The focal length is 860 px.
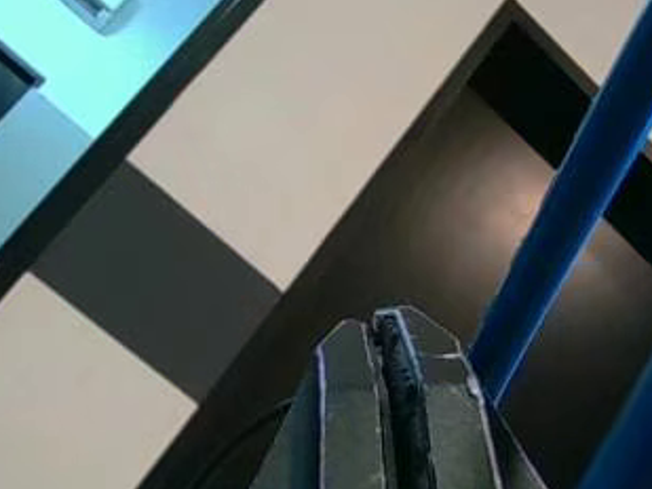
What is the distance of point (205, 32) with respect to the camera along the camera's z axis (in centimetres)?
106.6

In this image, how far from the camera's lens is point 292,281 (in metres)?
1.039

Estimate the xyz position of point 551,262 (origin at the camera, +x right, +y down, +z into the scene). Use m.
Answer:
(0.026, 0.002, 0.101)

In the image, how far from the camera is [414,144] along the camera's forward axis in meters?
1.106

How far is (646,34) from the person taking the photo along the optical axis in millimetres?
90

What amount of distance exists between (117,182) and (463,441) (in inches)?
39.11

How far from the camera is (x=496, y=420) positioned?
0.083 metres

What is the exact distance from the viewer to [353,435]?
79mm

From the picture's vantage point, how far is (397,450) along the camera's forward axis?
0.081m

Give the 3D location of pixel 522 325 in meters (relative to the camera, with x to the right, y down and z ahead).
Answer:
(0.023, 0.010, 0.104)

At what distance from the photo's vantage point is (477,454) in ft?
0.255

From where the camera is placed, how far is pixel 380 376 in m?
0.090

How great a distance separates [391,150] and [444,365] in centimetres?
102.2

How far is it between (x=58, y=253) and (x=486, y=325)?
954 millimetres

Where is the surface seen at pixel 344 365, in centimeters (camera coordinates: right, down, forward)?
(0.2, 1.2, 8.9)
